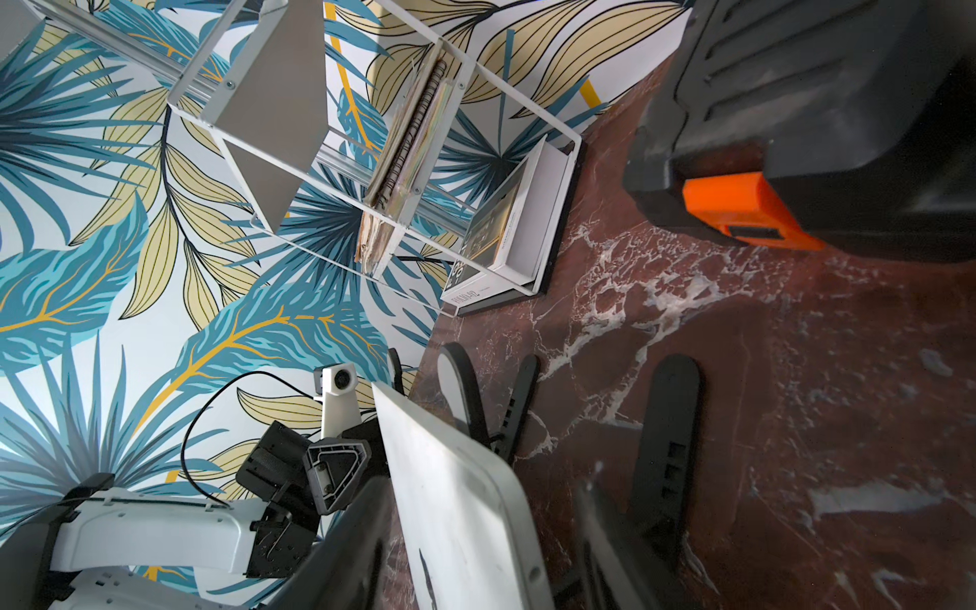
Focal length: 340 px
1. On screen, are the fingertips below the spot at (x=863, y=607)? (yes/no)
No.
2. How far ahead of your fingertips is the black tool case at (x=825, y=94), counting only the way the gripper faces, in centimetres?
Around 5.8 centimetres forward.
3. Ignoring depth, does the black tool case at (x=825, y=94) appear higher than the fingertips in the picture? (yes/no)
Yes.
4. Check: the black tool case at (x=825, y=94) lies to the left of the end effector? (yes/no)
no
